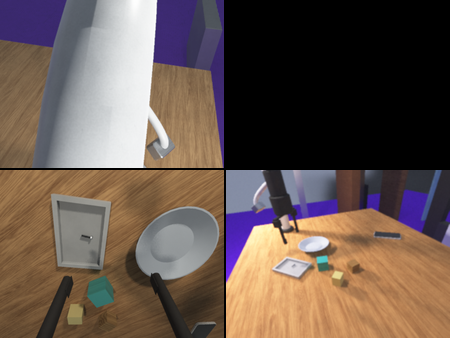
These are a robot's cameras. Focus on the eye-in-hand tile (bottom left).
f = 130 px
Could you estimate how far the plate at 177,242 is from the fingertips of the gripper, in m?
0.180 meters
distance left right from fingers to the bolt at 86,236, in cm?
4.3 centimeters left
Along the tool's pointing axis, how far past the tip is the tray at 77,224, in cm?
11.4 centimeters
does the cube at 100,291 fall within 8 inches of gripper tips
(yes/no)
yes
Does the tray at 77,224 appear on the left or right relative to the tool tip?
left
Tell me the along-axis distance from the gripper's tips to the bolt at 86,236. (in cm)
11.0 centimeters
